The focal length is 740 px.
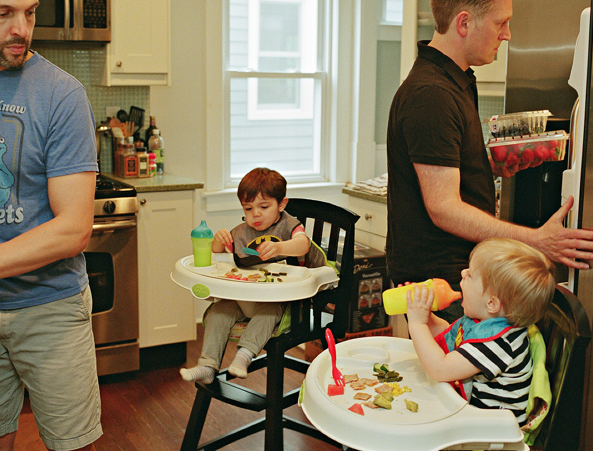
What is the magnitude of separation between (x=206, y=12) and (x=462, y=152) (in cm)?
278

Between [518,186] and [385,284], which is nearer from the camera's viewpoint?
[518,186]

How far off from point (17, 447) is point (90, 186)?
5.54 ft

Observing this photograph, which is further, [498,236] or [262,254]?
[262,254]

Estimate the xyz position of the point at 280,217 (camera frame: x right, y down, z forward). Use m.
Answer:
(-0.06, -0.03, 2.81)

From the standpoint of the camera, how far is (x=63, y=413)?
187cm

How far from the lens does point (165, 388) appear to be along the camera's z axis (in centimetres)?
369

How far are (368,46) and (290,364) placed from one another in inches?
109

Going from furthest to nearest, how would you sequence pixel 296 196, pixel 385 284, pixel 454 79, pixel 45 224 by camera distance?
pixel 296 196, pixel 385 284, pixel 454 79, pixel 45 224

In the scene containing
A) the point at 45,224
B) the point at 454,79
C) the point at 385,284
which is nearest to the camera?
the point at 45,224

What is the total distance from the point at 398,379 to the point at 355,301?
214 centimetres

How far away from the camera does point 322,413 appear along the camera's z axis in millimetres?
1562

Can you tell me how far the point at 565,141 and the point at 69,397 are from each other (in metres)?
1.51

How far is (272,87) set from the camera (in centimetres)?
485

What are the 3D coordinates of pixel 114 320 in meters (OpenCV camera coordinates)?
(-0.92, 0.48, 3.72)

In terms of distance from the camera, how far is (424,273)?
2.12 meters

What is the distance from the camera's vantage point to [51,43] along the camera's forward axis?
157 inches

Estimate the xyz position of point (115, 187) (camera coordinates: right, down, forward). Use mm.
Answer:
(-899, -191, 3647)

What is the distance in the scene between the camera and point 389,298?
172cm

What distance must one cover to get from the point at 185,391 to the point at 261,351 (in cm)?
127

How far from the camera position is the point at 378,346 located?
1.91 metres

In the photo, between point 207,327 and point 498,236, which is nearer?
point 498,236

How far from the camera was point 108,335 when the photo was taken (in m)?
3.71
